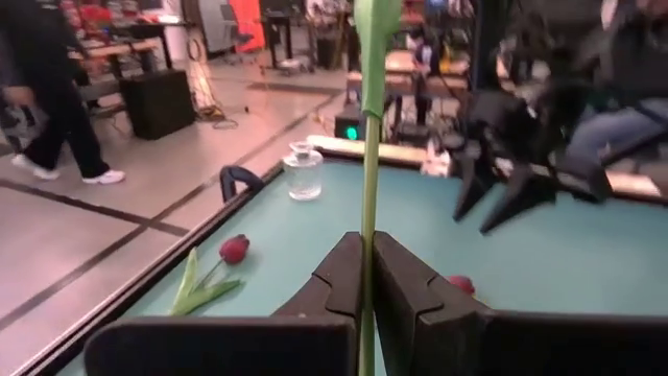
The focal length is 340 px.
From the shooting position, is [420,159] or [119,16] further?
[119,16]

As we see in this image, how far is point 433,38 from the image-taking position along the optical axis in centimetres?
151.8

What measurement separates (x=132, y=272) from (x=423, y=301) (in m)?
2.015

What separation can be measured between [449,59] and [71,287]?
2.153m

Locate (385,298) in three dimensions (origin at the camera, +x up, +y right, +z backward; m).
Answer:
(-0.025, 0.012, -0.080)

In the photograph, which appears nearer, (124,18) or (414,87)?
(414,87)

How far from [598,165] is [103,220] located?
8.297 feet

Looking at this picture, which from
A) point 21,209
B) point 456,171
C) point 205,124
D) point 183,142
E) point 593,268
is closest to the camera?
point 593,268

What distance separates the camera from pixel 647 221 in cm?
54.0

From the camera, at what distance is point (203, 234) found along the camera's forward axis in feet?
1.700

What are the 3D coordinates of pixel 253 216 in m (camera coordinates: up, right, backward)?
(-0.044, -0.142, -0.578)

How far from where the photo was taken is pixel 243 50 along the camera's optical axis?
5209 mm

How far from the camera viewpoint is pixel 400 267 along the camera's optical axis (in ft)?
0.257

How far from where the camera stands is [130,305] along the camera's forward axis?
0.409 metres

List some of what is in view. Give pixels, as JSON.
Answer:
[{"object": "person", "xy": [52, 94]}]

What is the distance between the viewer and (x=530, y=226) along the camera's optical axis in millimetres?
538

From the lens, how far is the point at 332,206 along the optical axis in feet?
1.983

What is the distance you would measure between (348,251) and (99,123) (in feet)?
14.515
